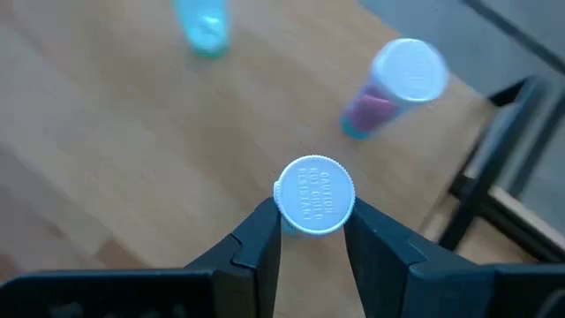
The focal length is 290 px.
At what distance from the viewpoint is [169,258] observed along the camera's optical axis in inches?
5.63

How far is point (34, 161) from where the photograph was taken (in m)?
0.145

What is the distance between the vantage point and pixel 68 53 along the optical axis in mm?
159

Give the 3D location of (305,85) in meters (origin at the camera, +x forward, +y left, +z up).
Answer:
(0.173, -0.010, 0.045)

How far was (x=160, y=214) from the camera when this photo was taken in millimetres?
147

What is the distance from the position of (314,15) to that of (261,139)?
0.091m

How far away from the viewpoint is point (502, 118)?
0.169 meters

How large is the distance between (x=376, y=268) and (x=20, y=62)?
0.204 meters

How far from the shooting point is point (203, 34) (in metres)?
0.150

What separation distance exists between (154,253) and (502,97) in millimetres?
217

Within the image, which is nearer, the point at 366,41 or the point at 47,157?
the point at 47,157

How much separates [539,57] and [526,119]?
1.804 m

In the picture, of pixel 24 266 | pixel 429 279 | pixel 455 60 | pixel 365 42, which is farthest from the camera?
pixel 455 60

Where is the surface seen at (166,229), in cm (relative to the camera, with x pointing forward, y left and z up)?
(14.5, 6.2, -3.6)

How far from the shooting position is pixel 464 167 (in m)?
0.170

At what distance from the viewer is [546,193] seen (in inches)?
49.39

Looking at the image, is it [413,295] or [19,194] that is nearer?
[413,295]
